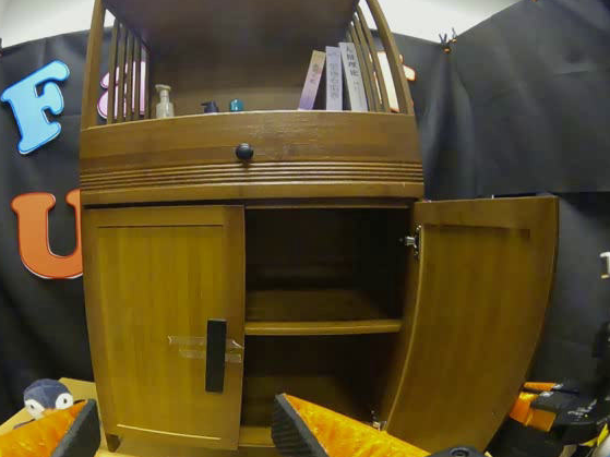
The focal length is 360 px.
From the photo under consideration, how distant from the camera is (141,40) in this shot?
673 millimetres

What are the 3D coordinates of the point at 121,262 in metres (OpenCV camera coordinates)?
(-0.274, 0.057, 0.471)

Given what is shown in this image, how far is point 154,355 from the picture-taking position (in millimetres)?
485

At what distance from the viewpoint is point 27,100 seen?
745 millimetres

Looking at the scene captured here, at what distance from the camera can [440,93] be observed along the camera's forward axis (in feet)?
3.60

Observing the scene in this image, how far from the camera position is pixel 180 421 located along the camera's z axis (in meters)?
0.49

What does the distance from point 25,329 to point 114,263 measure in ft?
2.23

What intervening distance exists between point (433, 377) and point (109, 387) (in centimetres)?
53.0

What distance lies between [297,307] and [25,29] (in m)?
1.32

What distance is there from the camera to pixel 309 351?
32.70 inches

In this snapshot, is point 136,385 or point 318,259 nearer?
point 136,385

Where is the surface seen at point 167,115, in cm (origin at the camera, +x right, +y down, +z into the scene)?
(-29.8, -30.5, 72.3)

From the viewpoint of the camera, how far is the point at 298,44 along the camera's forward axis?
2.587ft

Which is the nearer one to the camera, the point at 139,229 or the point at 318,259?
the point at 139,229

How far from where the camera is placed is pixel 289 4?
0.62 meters

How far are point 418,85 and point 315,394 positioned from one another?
1.09 meters

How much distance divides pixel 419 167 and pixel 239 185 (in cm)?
26.5

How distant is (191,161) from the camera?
0.46 meters

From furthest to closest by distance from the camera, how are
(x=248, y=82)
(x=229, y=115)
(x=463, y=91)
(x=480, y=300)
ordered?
(x=463, y=91) → (x=248, y=82) → (x=229, y=115) → (x=480, y=300)

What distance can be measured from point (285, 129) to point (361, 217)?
1.283ft

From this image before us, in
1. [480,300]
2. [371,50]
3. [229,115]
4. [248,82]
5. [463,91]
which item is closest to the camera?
[480,300]

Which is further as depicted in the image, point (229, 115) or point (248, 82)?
point (248, 82)

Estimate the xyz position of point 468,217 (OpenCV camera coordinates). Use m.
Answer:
(0.194, -0.017, 0.377)
